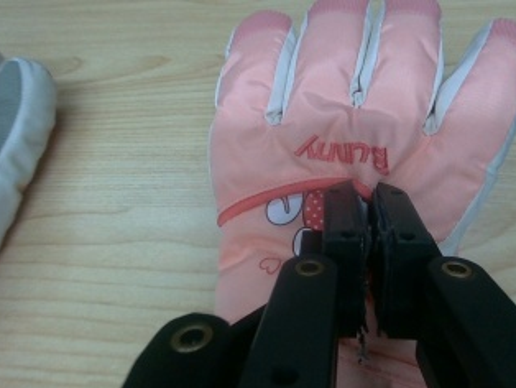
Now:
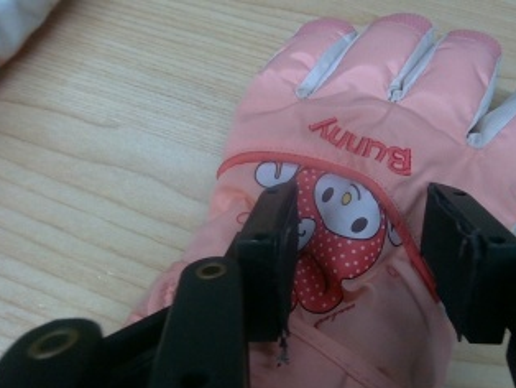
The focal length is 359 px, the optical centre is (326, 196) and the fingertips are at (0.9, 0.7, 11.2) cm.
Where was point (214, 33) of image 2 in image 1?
[181, 110]
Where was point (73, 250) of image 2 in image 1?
[123, 317]
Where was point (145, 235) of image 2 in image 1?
[176, 288]
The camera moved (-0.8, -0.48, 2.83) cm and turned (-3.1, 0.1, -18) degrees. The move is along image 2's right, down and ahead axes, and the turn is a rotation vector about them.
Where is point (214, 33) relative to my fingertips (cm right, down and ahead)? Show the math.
In image 1: (181, 110)
Lens distortion: small
With the camera's turn undone = (181, 110) rotated by (3.1, -0.1, 18) degrees = (215, 48)
Shift in y = 48 - 33 = 15 px
Pixels from centre = 48 - 196 = -148 px
Depth = (focal length * move down - pixels from centre * move ahead) / shift = (359 * (-0.48) - (-148) * 2.83) / 15 = (-172.32 - (-418.84)) / 15 = 246.52 / 15 = 16.4 cm
Right of the camera = (x - centre x) * depth / focal length = (214 - 326) * 16.4 / 359 = -5.1 cm
Down from the camera = (y - centre y) * depth / focal length = (33 - 196) * 16.4 / 359 = -7.4 cm
Offset = (right, down, depth) - fingertips = (-5.1, -7.4, 16.4) - (0.9, 0.7, 11.2) = (-6.0, -8.1, 5.2) cm
Is that point where the fingertips would close? no
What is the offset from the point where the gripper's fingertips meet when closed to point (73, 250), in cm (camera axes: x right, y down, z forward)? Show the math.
In image 1: (123, 317)
Lens distortion: small
With the camera's turn undone = (123, 317) rotated by (3.1, -0.1, 18) degrees = (100, 229)
Shift in x = 100 - 73 = 27 px
Pixels from centre = 100 - 326 = -226 px
Depth = (focal length * move right - pixels from centre * move ahead) / shift = (359 * (-0.8) - (-226) * 2.83) / 27 = (-287.2 - (-639.58)) / 27 = 352.38 / 27 = 13.1 cm
Right of the camera: about -9.4 cm
Down from the camera: about 2.0 cm
Offset = (right, down, depth) - fingertips = (-9.4, 2.0, 13.1) - (0.9, 0.7, 11.2) = (-10.3, 1.3, 1.9) cm
Is that point where the fingertips would close? no
